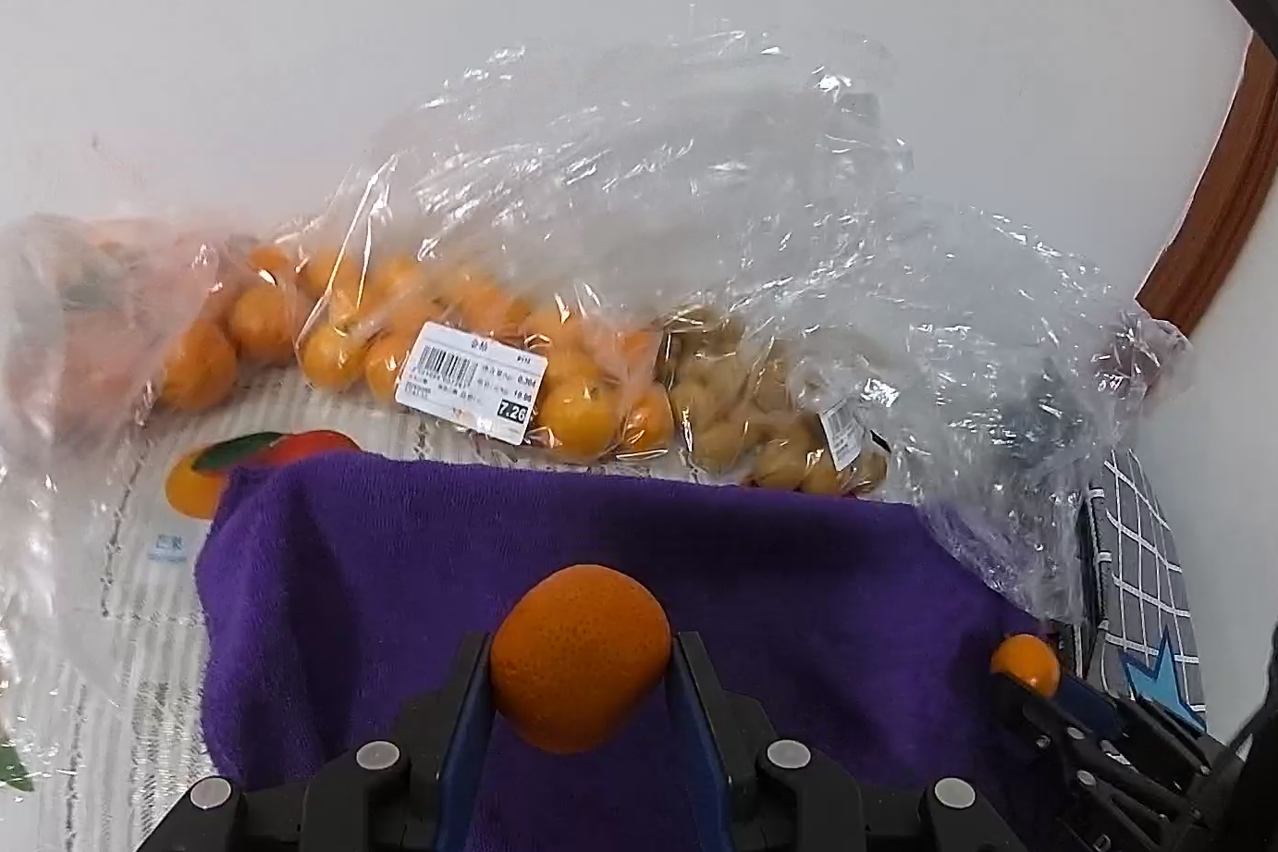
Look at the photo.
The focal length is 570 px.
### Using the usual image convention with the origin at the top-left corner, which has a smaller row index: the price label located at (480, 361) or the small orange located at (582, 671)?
the price label

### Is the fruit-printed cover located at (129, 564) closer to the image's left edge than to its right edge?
yes

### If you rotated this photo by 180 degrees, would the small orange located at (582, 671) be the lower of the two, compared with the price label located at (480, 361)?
no

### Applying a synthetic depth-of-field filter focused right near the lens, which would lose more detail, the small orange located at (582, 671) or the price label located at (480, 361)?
the price label

